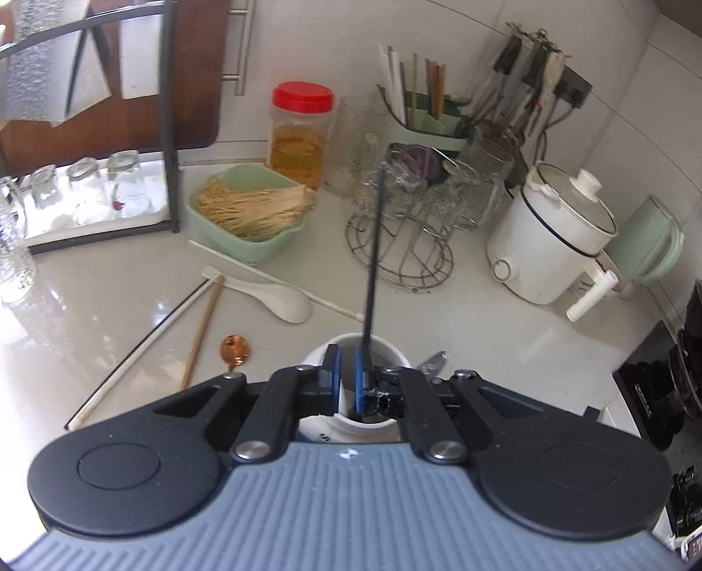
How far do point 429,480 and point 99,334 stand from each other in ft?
1.196

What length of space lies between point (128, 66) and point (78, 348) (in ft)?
0.978

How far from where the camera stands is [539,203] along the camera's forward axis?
15.75 inches

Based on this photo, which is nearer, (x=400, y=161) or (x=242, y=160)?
(x=400, y=161)

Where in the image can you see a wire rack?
(403, 246)

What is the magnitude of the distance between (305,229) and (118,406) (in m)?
0.332

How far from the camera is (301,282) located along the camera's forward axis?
0.396 meters

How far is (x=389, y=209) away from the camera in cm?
44.8

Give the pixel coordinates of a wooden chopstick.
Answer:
(202, 325)

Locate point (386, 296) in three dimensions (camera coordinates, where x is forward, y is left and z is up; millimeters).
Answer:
(416, -46, -26)

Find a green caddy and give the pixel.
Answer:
(430, 123)

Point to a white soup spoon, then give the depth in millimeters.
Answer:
(272, 298), 352 millimeters

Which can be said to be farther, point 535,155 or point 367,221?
point 535,155

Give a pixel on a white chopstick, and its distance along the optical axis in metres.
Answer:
(145,342), 0.287 metres

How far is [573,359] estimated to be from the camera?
0.426 m

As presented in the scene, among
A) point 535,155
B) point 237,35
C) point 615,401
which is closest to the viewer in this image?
point 237,35

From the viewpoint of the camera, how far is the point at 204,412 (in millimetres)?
70

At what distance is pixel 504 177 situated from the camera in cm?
47.4

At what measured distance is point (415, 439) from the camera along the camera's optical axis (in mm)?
64

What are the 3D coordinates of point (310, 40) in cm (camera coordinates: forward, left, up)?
(39.8, 6.0, 35.2)

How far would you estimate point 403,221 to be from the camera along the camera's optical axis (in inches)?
20.36

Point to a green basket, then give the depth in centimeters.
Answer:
[250,211], 36.6 centimeters

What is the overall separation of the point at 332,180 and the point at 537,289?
376 mm
